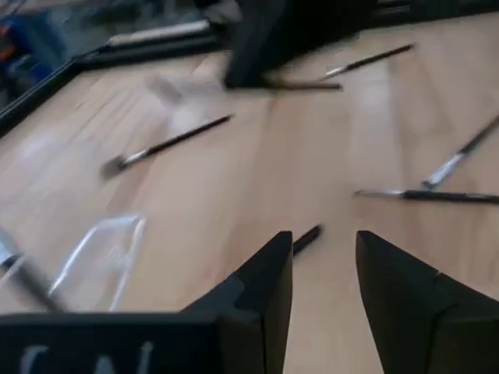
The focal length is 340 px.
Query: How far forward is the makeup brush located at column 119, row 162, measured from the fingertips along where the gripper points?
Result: 10 in along the approach axis.
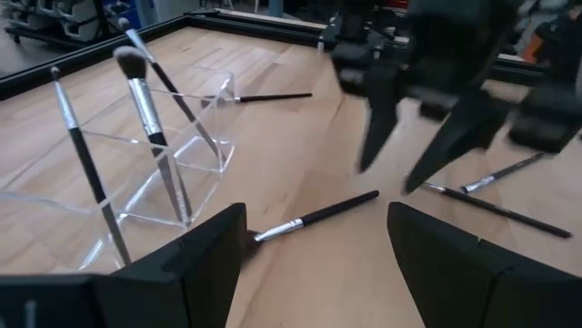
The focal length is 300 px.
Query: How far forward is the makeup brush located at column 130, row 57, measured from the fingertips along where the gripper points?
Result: 5 in along the approach axis.
